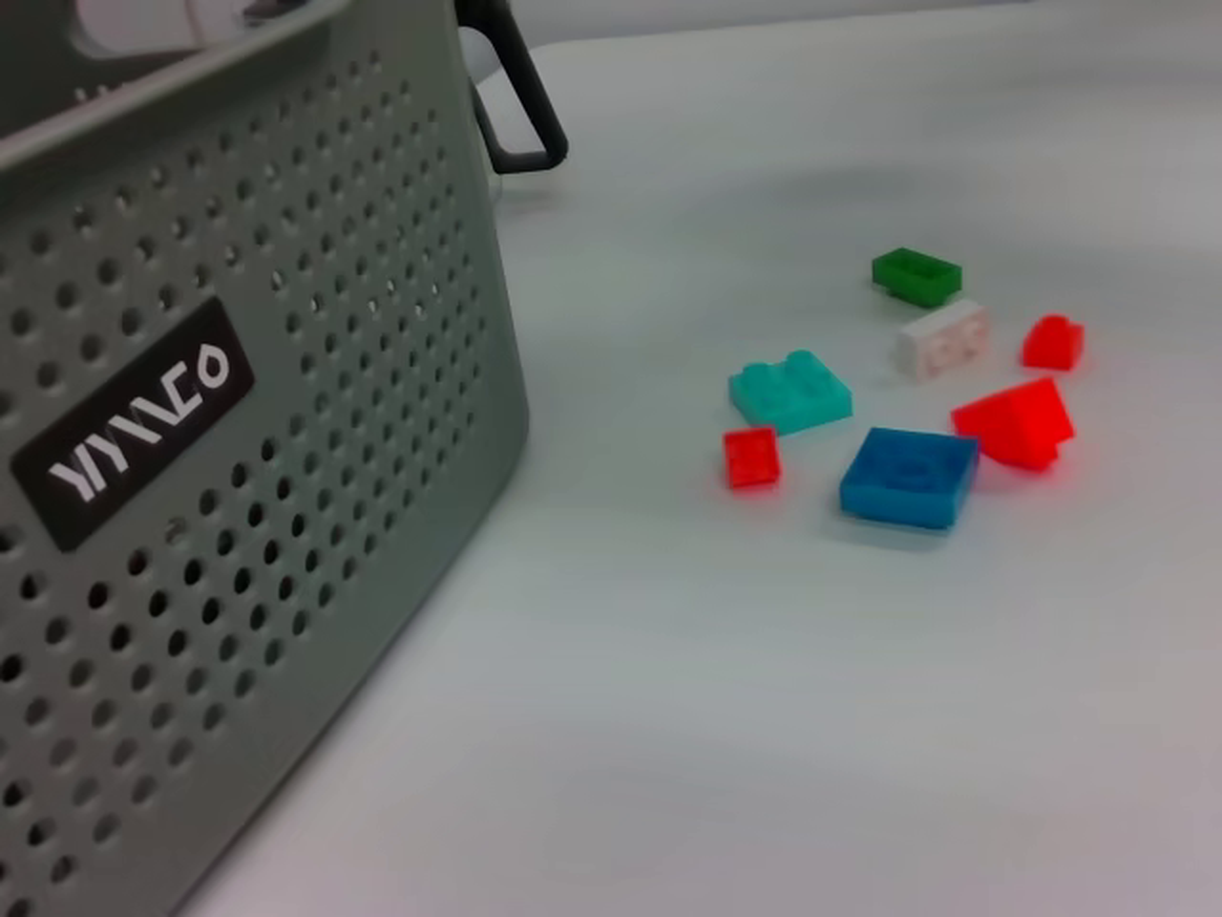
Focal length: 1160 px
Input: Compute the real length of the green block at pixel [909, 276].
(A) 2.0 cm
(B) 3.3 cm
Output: B
